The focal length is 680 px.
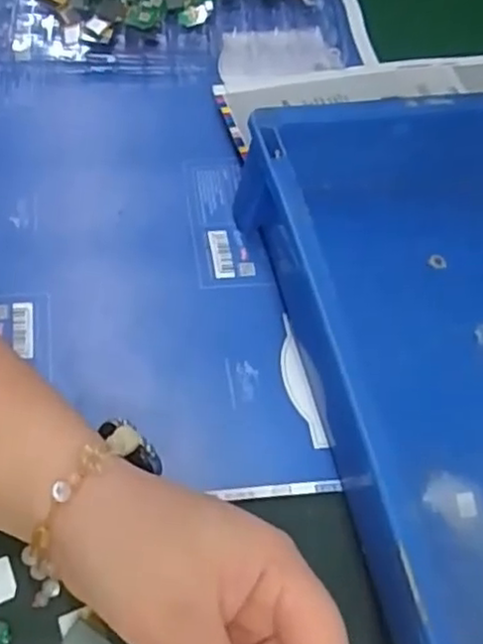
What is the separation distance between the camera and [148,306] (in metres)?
0.374

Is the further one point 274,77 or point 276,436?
point 274,77

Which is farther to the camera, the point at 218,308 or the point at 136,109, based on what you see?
the point at 136,109

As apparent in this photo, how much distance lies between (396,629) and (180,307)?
182mm

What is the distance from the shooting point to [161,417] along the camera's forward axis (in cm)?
34.5

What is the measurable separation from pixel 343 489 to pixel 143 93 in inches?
11.18

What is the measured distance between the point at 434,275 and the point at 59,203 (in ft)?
0.721

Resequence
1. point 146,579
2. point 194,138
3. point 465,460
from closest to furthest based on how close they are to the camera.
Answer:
point 146,579
point 465,460
point 194,138

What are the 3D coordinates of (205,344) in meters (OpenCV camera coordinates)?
(-0.021, 0.011, 0.370)

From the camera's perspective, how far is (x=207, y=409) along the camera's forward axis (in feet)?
1.156

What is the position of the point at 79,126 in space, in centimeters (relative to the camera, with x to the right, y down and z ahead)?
(-10.7, -12.9, 42.7)

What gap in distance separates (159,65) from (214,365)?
0.723 ft

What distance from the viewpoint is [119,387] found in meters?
0.348

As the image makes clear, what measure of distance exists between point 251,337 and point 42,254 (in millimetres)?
129

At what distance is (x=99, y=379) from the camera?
1.141 feet

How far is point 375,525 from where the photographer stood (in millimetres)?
333

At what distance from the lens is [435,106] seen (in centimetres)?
39.4

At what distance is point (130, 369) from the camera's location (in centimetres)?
35.4

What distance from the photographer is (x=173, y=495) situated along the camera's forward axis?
0.267m

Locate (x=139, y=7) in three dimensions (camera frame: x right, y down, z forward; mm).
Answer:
(-72, -218, 454)

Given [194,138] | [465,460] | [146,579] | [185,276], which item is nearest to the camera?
[146,579]

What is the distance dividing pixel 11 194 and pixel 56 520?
21.7 cm

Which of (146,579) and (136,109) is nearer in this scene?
(146,579)
